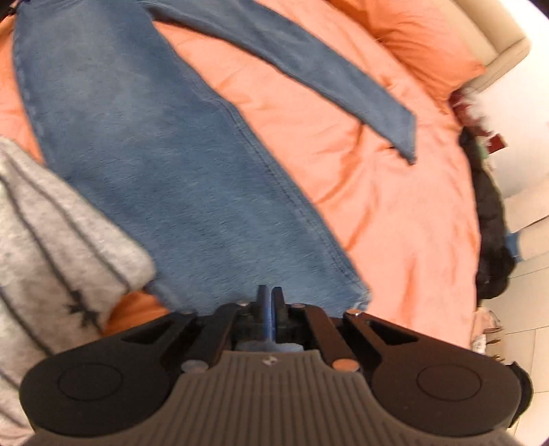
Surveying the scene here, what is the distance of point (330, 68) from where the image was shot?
1.401ft

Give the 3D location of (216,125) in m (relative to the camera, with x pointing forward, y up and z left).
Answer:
(0.264, 0.117, 0.063)

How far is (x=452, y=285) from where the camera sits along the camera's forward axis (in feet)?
1.335

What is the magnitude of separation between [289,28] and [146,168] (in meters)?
0.451

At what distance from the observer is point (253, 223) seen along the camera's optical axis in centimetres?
25.6

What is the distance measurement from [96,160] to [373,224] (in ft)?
1.135

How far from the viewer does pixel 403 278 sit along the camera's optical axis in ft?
1.115

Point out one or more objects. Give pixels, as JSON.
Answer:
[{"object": "grey striped knit sleeve", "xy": [51, 240]}]

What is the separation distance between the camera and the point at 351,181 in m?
0.339

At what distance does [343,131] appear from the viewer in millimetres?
383

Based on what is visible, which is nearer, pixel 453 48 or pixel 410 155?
pixel 410 155

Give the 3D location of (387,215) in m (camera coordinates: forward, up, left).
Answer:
(0.364, 0.025, -0.172)

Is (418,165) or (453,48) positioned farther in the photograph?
(453,48)

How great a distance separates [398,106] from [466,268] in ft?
1.305

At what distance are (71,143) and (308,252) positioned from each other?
278 millimetres

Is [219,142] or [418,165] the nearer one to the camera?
[219,142]

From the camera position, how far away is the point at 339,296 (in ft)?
0.894

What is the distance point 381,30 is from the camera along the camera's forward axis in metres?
0.633
